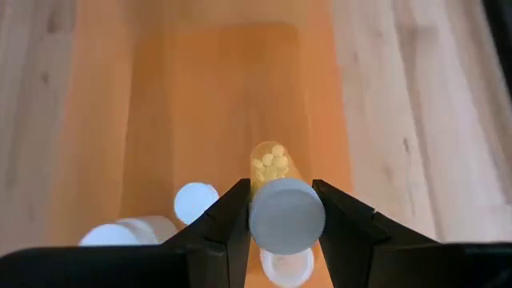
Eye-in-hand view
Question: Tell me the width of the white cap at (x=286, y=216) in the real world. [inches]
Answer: roughly 1.0 inches

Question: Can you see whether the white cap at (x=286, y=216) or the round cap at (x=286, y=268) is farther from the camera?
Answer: I think the round cap.

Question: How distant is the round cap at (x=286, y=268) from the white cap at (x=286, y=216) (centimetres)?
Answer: Looks like 8.4 centimetres.

